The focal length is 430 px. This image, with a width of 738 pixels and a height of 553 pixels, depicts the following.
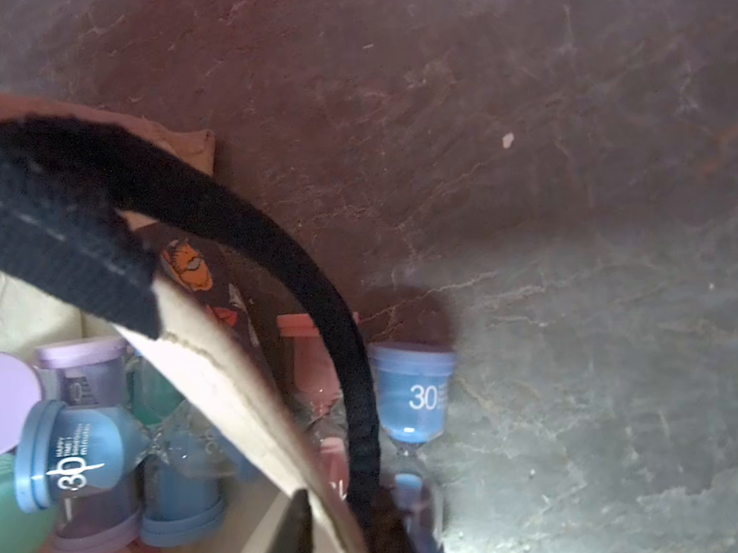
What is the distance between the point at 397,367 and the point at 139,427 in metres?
0.12

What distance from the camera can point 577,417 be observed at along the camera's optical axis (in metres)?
0.22

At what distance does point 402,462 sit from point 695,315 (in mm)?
155

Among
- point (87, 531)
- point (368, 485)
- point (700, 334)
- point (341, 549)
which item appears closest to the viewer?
point (341, 549)

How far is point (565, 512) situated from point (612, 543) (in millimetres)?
22

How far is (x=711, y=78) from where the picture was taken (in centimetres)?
21.6

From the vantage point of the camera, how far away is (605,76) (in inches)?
8.91

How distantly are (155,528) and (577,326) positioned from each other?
8.81 inches

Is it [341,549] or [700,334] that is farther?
[700,334]

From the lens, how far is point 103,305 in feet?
0.22

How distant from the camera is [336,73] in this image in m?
0.26

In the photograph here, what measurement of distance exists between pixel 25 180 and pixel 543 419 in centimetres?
22.7

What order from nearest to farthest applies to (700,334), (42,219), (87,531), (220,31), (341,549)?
(42,219)
(341,549)
(87,531)
(700,334)
(220,31)

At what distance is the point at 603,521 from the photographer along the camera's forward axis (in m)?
0.21

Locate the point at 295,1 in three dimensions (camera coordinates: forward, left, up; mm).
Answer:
(272, 49, 165)

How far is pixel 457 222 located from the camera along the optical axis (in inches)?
9.36

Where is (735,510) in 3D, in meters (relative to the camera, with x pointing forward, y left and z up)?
(0.201, -0.160, -0.096)

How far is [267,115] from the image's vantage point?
0.887 ft

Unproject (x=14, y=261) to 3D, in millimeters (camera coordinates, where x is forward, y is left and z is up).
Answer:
(64, 57, 2)

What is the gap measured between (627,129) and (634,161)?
16 mm

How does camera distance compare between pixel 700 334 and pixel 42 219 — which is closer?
pixel 42 219

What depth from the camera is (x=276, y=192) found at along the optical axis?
26.5cm
